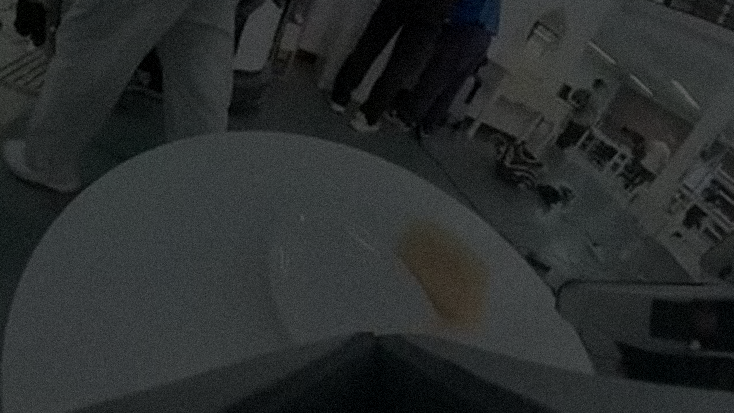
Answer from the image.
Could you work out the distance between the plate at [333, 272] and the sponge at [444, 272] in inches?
3.8 in.

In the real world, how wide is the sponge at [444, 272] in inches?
2.2 in.

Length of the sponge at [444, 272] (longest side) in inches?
4.3 in.

